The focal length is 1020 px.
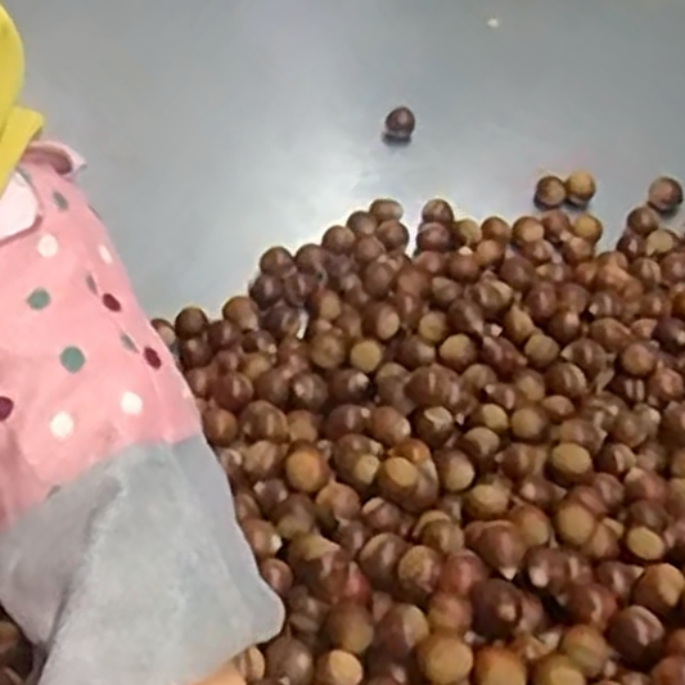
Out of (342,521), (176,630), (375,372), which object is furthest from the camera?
(375,372)

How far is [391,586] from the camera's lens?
0.499m

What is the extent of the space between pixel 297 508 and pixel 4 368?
0.681 feet

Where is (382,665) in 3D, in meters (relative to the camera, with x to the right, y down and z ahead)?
(0.017, 0.142, 0.480)

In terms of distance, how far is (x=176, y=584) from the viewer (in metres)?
0.351

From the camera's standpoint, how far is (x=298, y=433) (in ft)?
1.899

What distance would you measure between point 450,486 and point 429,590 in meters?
0.084

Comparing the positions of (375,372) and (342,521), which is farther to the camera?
(375,372)

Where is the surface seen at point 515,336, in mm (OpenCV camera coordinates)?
(108, -5, 646)

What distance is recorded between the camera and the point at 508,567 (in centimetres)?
49.8

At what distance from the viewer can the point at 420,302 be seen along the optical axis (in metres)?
0.644

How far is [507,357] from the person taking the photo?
0.629 m

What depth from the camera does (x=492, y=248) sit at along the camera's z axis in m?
0.704

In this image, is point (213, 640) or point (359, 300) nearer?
point (213, 640)

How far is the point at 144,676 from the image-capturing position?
34.1 centimetres

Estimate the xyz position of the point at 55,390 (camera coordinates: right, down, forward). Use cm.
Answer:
(-10.1, 1.6, 36.0)

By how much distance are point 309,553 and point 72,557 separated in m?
0.164

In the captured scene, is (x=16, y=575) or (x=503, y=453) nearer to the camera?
(x=16, y=575)

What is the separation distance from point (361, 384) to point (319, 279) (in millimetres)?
95

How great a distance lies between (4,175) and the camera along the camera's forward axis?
0.371m

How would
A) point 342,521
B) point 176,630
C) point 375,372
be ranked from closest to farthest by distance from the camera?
point 176,630 → point 342,521 → point 375,372

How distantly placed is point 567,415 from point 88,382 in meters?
0.331

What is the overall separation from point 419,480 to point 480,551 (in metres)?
0.059
